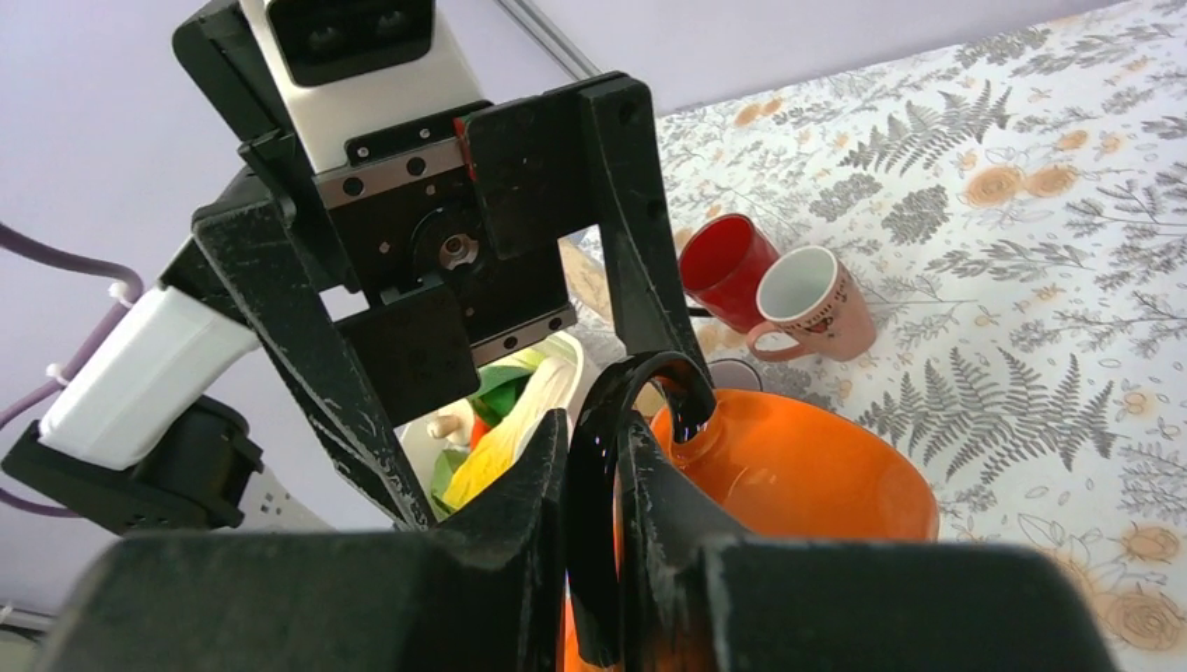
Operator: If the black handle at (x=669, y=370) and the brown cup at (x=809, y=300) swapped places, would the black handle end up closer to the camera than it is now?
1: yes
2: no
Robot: 2
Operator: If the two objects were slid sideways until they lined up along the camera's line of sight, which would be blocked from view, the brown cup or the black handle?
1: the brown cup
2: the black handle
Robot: 1
